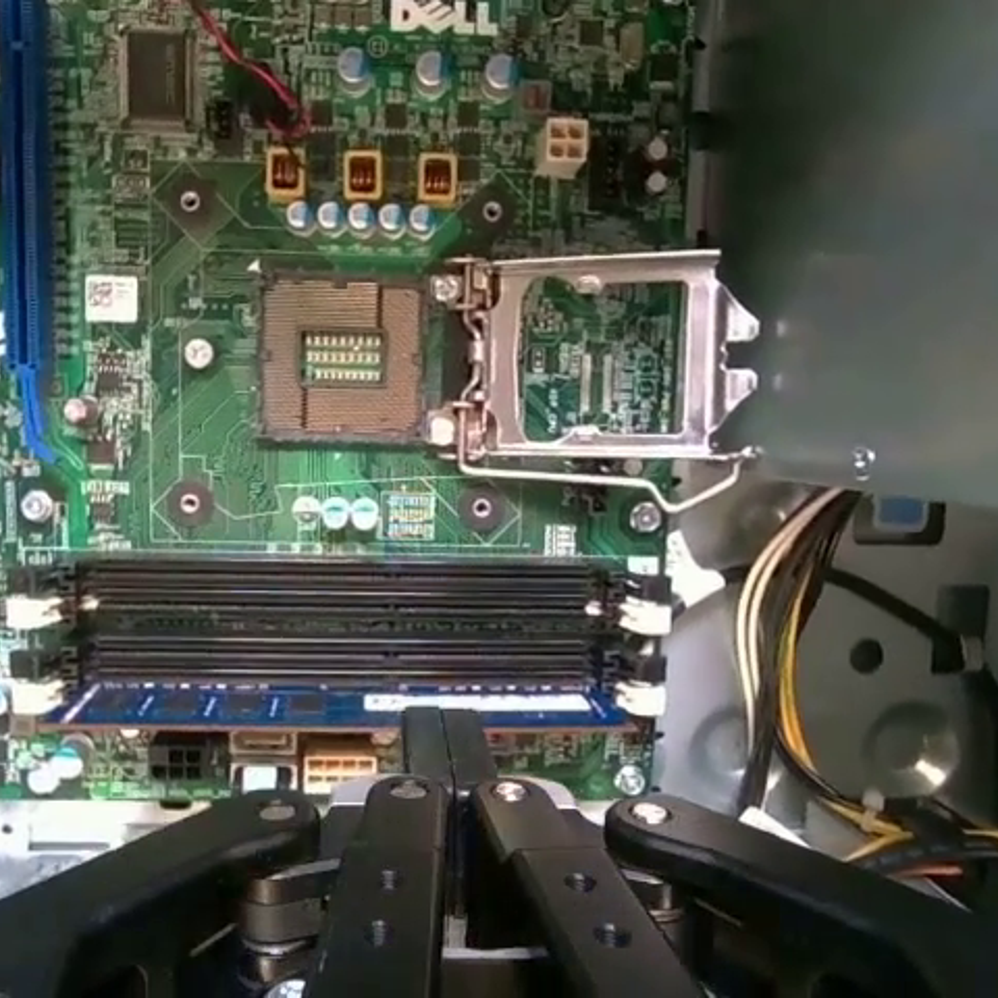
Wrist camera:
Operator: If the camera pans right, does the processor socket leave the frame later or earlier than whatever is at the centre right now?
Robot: earlier
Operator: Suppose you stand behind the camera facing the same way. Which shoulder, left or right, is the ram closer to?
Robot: left
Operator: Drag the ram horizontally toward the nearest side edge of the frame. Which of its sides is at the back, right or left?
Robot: right
